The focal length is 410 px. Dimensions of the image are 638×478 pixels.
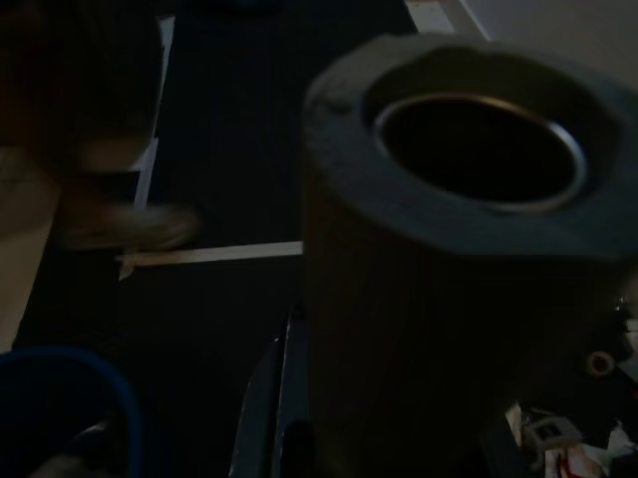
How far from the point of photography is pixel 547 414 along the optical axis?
29.59 inches

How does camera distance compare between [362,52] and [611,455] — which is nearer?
[362,52]

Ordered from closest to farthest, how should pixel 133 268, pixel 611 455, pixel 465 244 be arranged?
pixel 465 244
pixel 611 455
pixel 133 268

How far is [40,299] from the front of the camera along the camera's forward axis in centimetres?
84.6

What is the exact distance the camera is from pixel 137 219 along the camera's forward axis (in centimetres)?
94.2

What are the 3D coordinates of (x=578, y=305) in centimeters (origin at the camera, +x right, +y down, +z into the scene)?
(2.6, 0.7, 4.1)

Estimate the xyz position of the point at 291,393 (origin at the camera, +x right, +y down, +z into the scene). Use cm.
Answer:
(-0.5, 2.6, 6.8)

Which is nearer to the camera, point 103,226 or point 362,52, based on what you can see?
point 362,52

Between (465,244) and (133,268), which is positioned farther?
(133,268)

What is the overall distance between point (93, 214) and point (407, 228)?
105.9cm

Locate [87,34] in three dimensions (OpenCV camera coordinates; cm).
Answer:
(-50.6, -45.1, 87.6)

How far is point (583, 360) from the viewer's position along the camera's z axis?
2.633 ft

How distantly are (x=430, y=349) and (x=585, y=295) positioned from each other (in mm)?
16

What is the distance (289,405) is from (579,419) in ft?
2.933

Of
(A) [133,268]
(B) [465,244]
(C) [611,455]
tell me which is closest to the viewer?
(B) [465,244]

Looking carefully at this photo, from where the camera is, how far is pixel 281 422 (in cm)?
6.5

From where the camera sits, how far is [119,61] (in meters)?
0.940

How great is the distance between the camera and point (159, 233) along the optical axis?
3.047 ft

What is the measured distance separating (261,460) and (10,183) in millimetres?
1238

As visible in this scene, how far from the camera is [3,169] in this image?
1.039 m

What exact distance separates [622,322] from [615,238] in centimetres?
99.2

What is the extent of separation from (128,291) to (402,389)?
91.8 cm

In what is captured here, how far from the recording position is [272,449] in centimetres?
6.2
